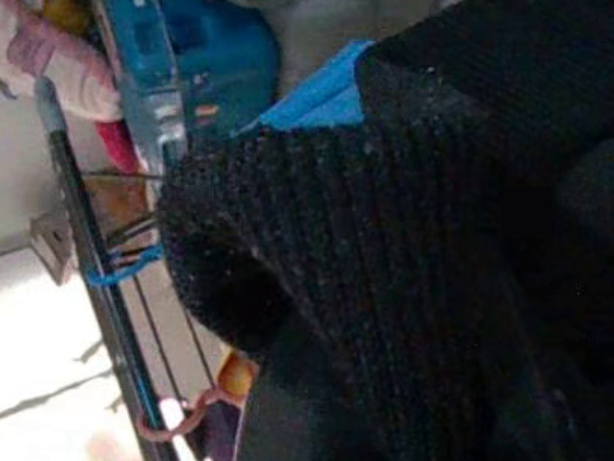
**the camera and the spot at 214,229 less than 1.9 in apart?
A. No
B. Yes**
A. No

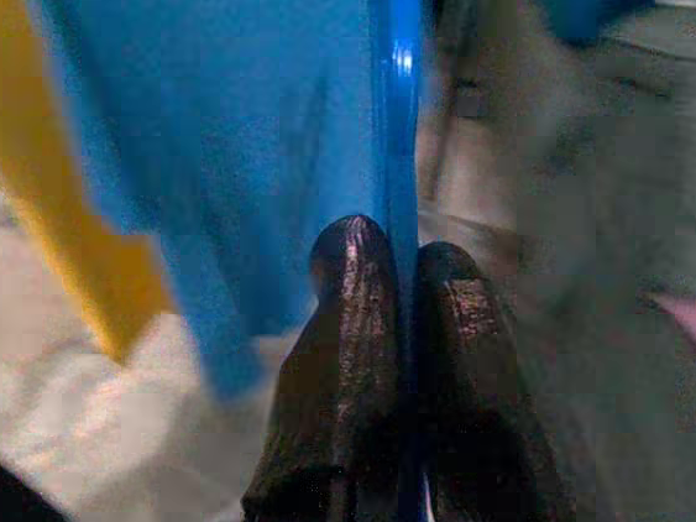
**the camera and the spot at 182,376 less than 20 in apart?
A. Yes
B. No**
B. No

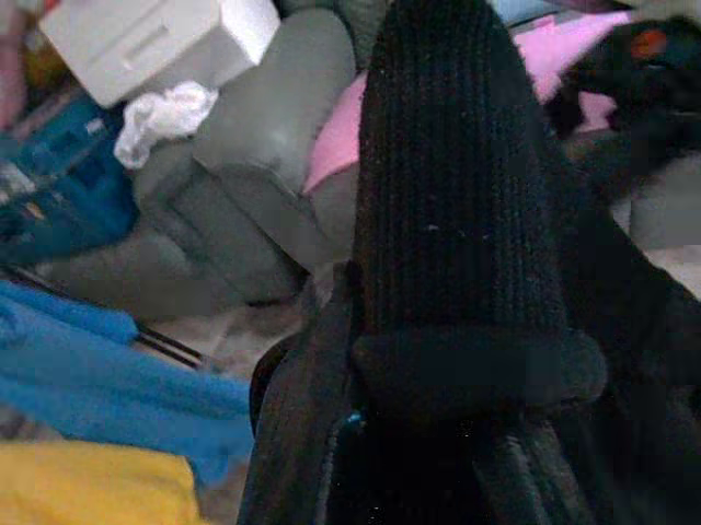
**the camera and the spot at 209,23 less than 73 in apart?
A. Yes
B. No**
A. Yes

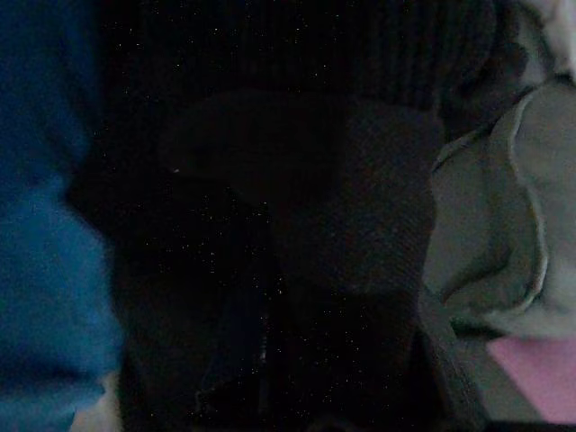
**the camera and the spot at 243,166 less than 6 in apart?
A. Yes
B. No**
A. Yes

